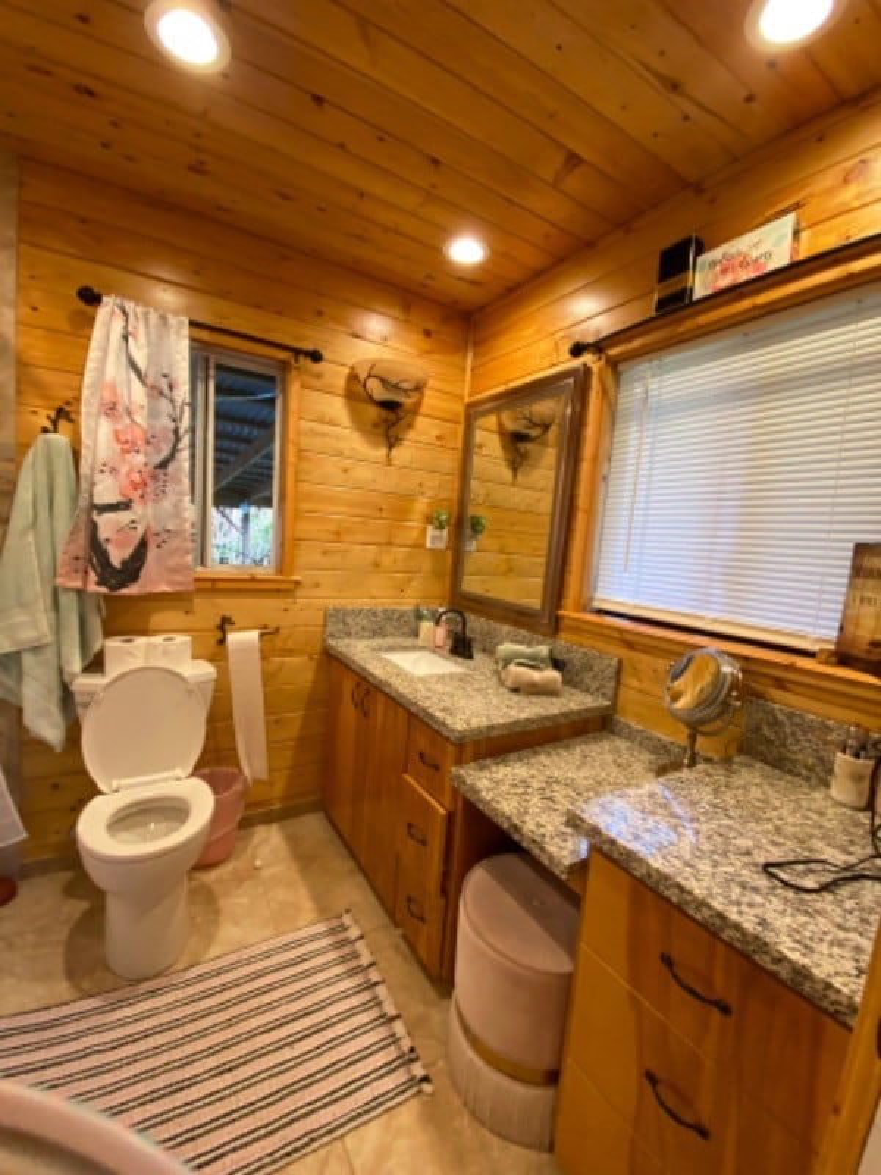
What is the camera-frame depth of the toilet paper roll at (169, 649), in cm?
199.0
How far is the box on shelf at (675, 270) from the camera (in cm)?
161.6
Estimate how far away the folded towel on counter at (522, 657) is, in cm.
194.9
